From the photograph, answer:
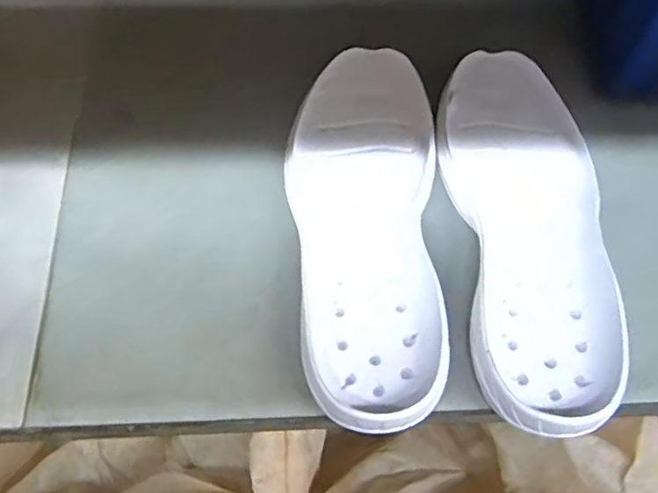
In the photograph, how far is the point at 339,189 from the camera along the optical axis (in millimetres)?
428

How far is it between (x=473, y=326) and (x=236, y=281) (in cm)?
15.6

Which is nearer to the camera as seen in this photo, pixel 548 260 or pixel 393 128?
pixel 548 260

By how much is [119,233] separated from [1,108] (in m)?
0.151

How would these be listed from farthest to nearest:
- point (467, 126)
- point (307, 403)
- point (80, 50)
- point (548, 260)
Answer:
1. point (80, 50)
2. point (467, 126)
3. point (548, 260)
4. point (307, 403)

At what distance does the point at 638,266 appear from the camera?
1.362ft

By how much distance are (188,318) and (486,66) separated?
0.282 metres

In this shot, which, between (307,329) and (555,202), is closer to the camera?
(307,329)

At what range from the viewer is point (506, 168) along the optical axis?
0.433 m

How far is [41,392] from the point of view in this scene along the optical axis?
37.3cm

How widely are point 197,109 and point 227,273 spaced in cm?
13.9

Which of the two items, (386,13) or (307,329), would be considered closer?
(307,329)

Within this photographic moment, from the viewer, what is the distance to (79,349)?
1.272ft

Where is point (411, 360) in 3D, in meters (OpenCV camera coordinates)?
(0.049, 0.069, 0.369)

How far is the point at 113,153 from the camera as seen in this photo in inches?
17.83

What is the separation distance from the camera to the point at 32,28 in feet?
1.640

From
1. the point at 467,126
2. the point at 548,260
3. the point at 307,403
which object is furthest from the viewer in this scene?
the point at 467,126

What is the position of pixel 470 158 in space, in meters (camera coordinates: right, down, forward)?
(0.100, -0.063, 0.436)

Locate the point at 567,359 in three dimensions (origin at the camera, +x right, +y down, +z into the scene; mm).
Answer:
(144, 68, 371)

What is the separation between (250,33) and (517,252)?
0.900 feet

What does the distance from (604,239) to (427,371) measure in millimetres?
162

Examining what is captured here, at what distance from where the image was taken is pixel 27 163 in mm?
445

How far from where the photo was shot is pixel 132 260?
0.415 m
